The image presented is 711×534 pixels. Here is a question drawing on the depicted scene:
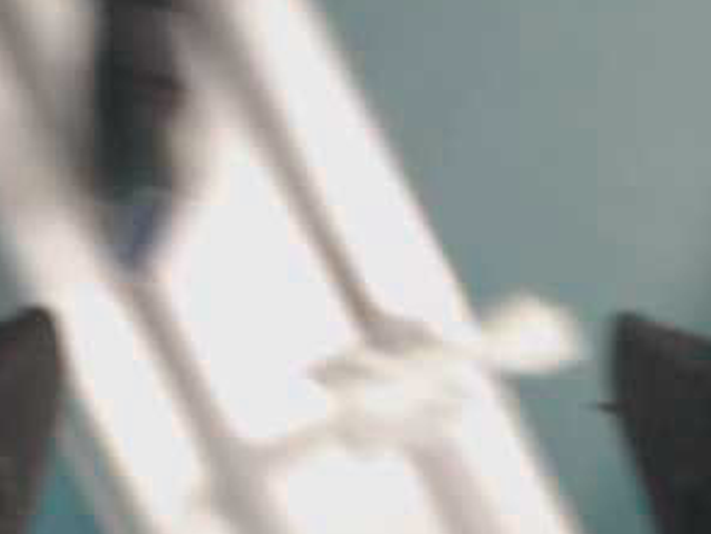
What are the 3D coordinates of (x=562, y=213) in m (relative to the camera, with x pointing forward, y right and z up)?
(0.279, 0.037, 0.010)

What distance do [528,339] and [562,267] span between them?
0.087 metres

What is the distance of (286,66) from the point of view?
23.4cm

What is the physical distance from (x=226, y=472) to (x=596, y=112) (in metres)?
0.111

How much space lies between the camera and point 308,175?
0.757ft

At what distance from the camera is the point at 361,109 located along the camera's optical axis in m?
0.269

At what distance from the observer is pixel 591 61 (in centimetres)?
28.9

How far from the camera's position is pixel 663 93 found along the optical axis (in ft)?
0.964

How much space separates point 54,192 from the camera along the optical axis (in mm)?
216

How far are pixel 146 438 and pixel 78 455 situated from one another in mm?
18

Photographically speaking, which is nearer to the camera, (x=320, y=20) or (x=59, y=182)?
(x=59, y=182)

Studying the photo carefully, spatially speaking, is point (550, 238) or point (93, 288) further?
point (550, 238)

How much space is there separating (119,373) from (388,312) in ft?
0.135

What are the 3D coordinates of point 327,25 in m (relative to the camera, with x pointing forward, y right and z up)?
(0.270, -0.005, 0.042)

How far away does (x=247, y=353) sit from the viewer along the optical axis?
221 mm

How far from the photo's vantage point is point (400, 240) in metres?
0.236

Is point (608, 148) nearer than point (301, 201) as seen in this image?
No

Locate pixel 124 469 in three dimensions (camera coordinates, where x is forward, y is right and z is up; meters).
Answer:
(0.211, -0.032, -0.028)

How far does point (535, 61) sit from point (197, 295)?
0.095m

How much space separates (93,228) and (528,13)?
106mm

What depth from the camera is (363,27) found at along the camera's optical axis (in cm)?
27.3
